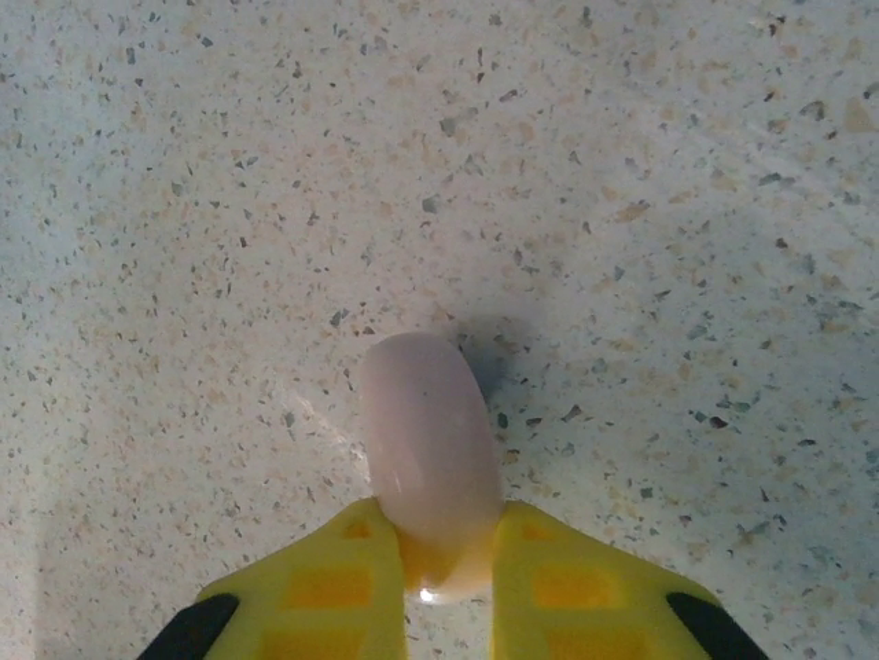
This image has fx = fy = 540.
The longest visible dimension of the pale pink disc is 45 mm.
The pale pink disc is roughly 20 mm across.
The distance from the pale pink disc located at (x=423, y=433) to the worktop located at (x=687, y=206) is 66 mm.
